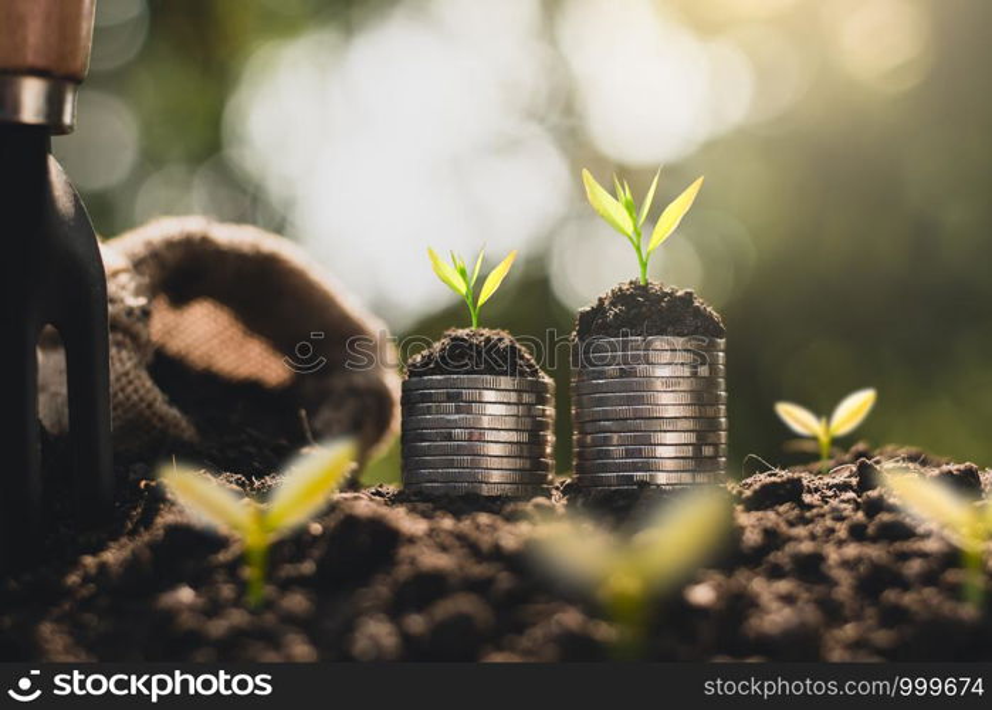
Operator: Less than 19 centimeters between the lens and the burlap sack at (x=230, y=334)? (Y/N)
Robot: N
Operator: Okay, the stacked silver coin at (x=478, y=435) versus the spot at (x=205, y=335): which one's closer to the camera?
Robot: the stacked silver coin at (x=478, y=435)
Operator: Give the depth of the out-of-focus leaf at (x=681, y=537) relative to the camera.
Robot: roughly 19.1 centimeters
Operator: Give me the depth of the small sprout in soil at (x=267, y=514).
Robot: roughly 21.4 centimeters
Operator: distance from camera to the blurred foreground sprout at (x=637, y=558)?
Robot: roughly 19.4 centimeters
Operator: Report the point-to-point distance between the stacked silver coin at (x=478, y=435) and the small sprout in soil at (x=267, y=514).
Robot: roughly 4.3 centimeters
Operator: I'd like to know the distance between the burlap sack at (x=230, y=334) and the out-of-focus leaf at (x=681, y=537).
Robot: roughly 18.7 centimeters
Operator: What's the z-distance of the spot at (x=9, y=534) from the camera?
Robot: roughly 22.2 centimeters
